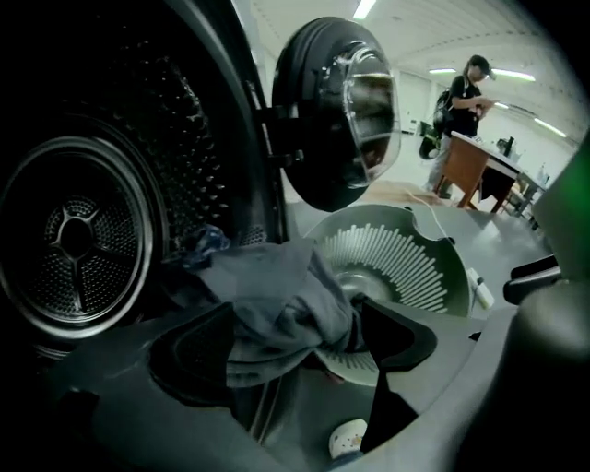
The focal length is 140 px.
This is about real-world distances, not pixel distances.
The spot at pixel (371, 217) and the spot at pixel (355, 214) sit about 4.5 centimetres from each other.
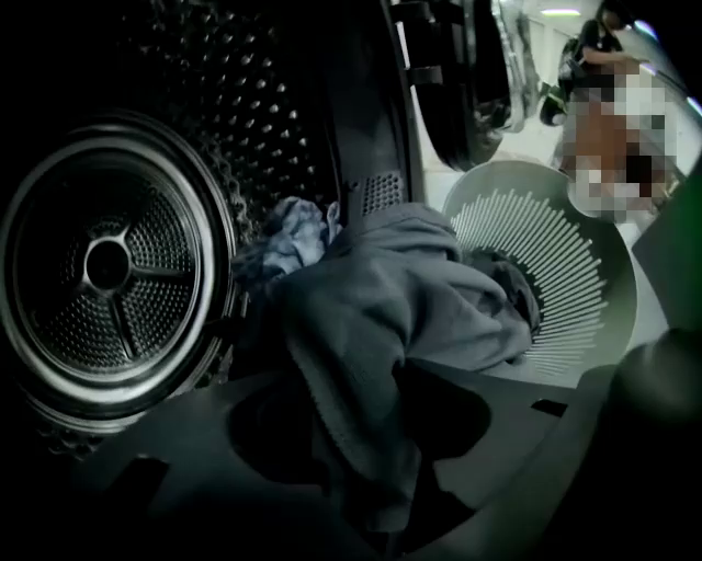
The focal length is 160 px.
The spot at pixel (426, 237) and the spot at pixel (472, 197) sit about 19.4 centimetres from each other.
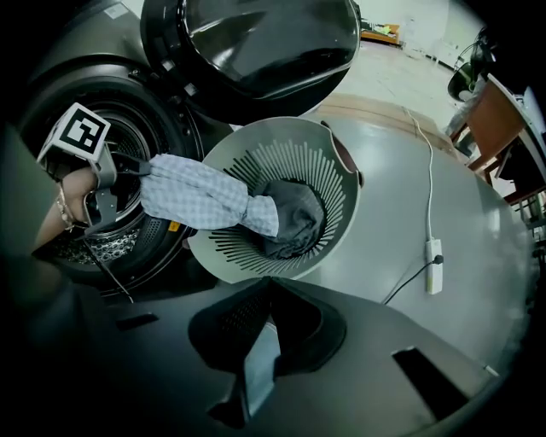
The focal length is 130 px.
The spot at pixel (347, 182) and the spot at pixel (367, 234) sit about 27.5 centimetres from each other.
